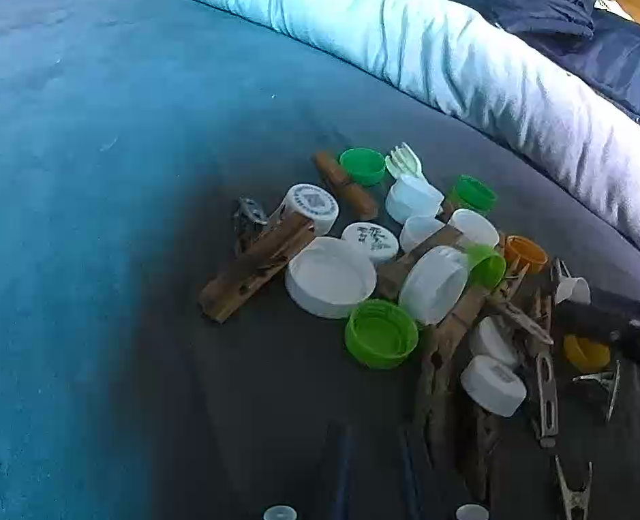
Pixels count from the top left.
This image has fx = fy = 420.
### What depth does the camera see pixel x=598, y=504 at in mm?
About 141 mm

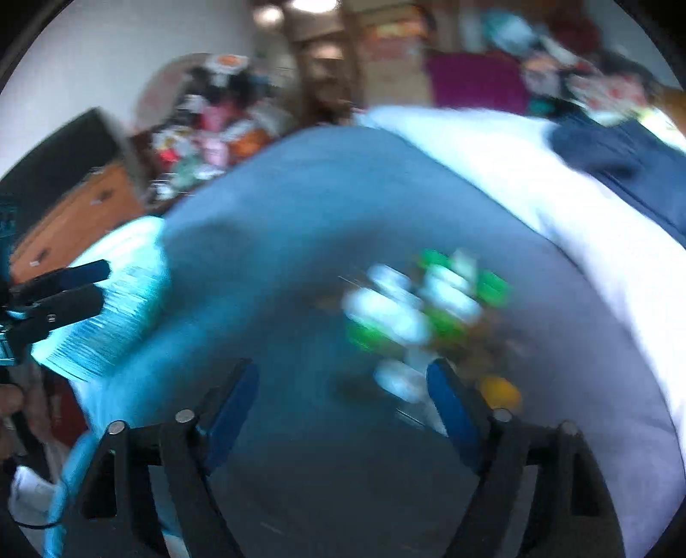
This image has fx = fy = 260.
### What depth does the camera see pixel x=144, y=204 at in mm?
About 1103 mm

